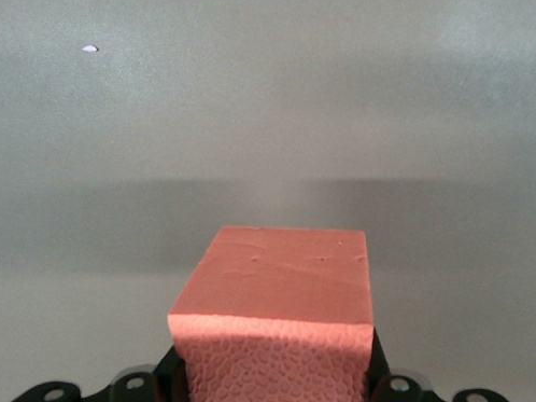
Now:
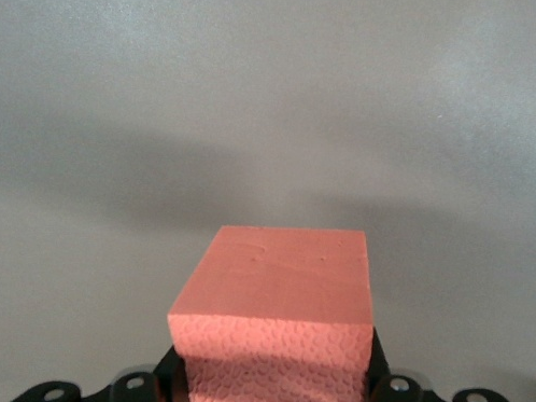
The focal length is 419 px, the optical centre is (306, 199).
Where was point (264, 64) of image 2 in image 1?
[271, 84]
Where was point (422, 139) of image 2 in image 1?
[449, 111]
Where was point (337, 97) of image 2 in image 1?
[352, 95]
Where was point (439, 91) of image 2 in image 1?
[453, 58]
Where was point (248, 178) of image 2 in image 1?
[286, 200]
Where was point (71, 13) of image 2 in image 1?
[76, 92]
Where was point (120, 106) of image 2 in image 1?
[145, 166]
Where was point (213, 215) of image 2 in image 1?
hidden
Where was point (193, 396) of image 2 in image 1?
moved
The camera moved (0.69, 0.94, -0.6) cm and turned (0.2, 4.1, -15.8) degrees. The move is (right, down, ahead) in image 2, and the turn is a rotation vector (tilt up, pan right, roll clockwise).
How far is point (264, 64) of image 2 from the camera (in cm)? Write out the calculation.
In image 1: (271, 84)
Lens distortion: small
Corrected for the turn = (271, 84) rotated by (-0.2, -4.1, 15.8) degrees = (274, 76)
Parallax in y = 76 − 64 = 12 px
Pixels from centre = 76 − 199 = -123 px
Depth = (focal length × move down − pixels from centre × move ahead) / parallax = (419 × 0.94 − (-123) × (-0.6)) / 12 = (393.86 − 73.8) / 12 = 320.06 / 12 = 26.7 cm
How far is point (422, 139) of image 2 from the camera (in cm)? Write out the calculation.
In image 1: (449, 111)
Lens distortion: small
Corrected for the turn = (449, 111) rotated by (-0.2, -4.1, 15.8) degrees = (434, 152)
Parallax in y = 152 − 139 = 13 px
Pixels from centre = 152 − 199 = -47 px
Depth = (focal length × move down − pixels from centre × move ahead) / parallax = (419 × 0.94 − (-47) × (-0.6)) / 13 = (393.86 − 28.2) / 13 = 365.66 / 13 = 28.1 cm
